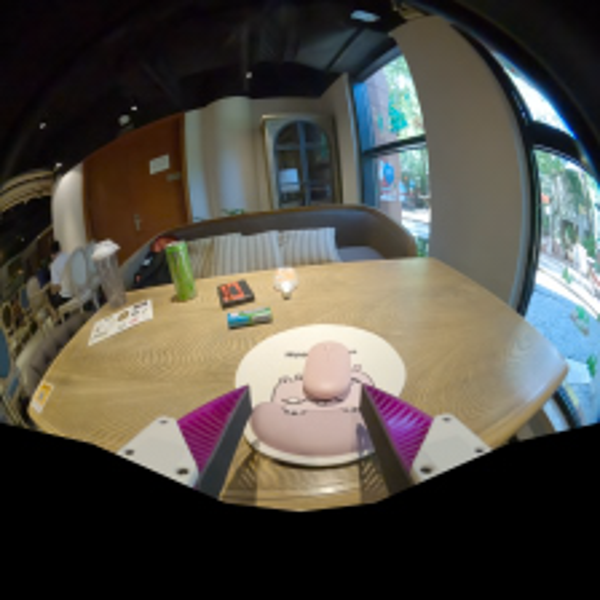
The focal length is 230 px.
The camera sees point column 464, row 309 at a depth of 40.3 cm.
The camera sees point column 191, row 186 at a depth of 255.4 cm.
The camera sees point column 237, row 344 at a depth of 37.8 cm.
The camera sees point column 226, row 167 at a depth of 255.2 cm.
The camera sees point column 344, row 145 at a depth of 221.1 cm.
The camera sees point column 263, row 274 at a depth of 67.3 cm.
